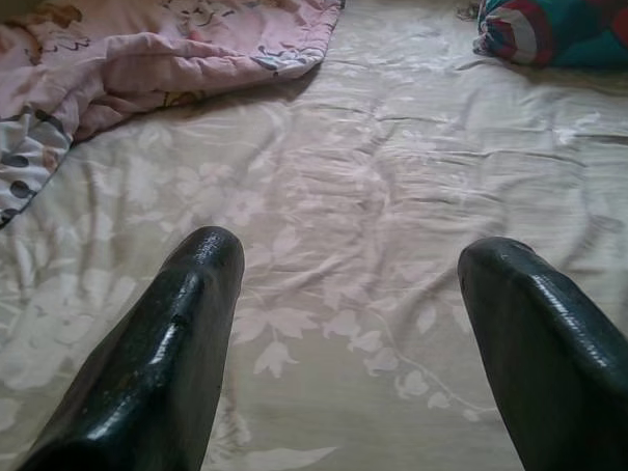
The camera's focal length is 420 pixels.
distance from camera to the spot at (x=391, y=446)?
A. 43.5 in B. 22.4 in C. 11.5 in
C
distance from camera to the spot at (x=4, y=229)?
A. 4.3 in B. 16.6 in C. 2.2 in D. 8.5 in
B
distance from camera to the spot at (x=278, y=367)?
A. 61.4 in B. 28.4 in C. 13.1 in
C
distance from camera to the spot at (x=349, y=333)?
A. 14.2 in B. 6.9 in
A
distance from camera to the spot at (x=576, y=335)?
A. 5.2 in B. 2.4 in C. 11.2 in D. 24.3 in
B
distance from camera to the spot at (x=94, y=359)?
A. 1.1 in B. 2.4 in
B
